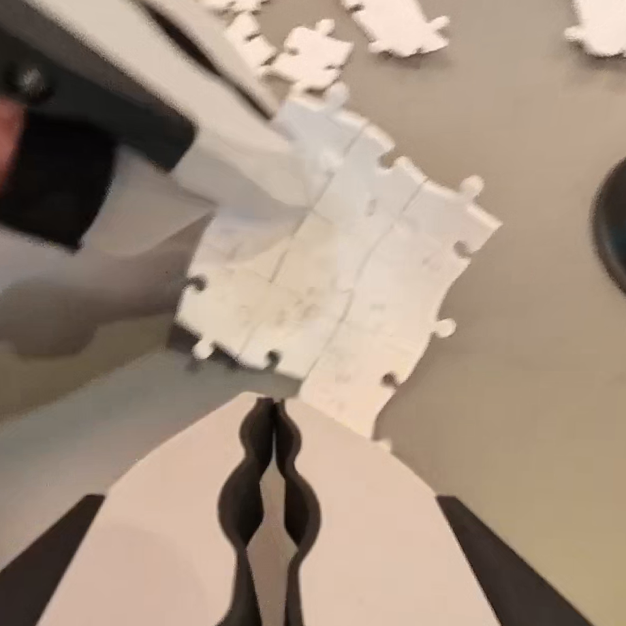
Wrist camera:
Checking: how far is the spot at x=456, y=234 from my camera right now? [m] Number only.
0.183

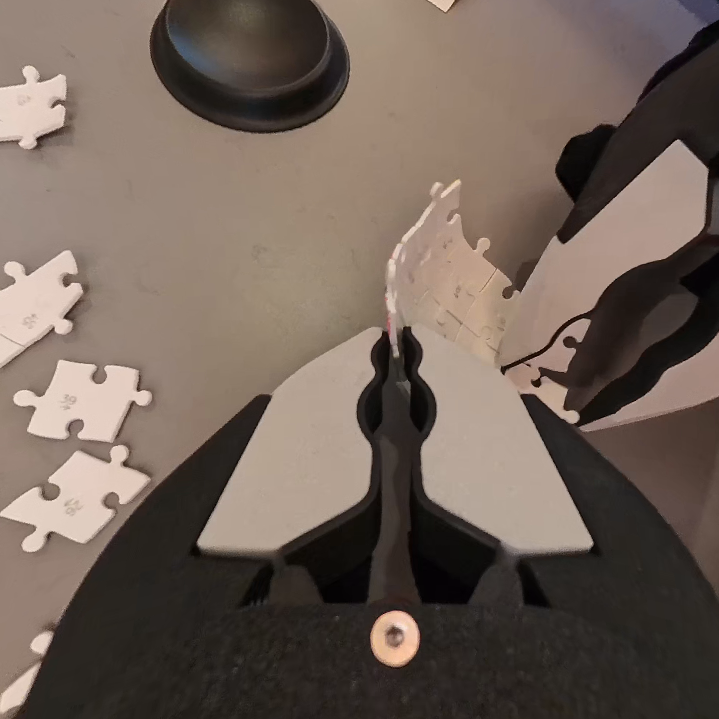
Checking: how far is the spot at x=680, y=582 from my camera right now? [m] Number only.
0.053

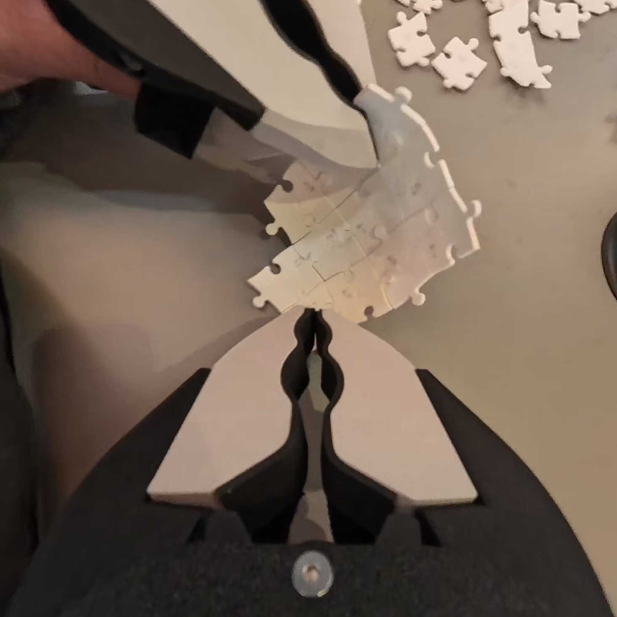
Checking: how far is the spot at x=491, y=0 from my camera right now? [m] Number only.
0.242

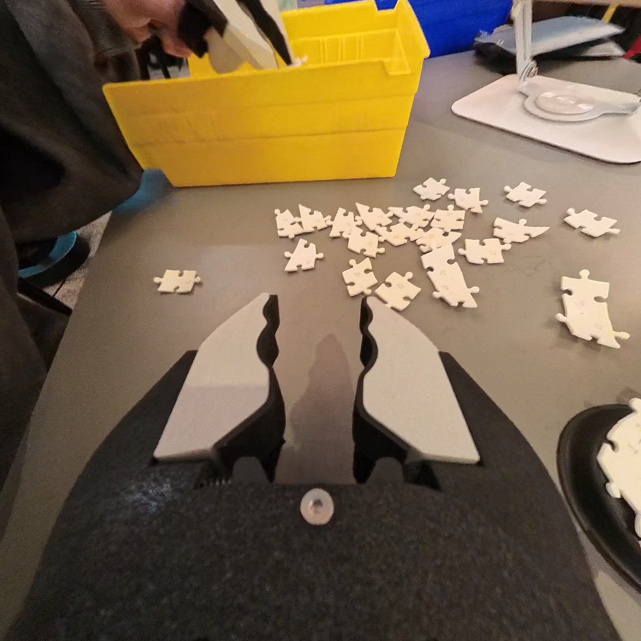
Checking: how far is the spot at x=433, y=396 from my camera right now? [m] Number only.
0.076

